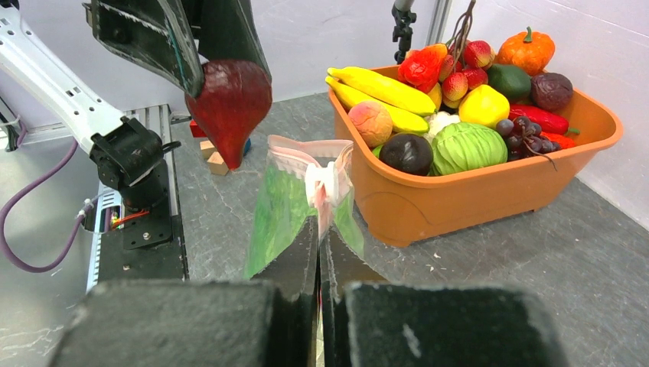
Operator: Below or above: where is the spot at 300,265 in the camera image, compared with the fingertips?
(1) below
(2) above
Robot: (1)
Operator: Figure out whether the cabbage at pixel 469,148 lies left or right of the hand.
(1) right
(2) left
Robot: (1)
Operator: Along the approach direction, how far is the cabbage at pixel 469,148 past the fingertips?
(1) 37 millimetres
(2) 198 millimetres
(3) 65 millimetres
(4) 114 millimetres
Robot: (2)
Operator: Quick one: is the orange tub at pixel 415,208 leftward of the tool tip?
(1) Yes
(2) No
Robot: (2)
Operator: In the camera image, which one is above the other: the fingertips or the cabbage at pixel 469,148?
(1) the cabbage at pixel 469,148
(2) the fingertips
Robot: (1)
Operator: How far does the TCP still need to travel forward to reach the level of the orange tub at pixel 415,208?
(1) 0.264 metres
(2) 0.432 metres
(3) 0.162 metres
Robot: (3)
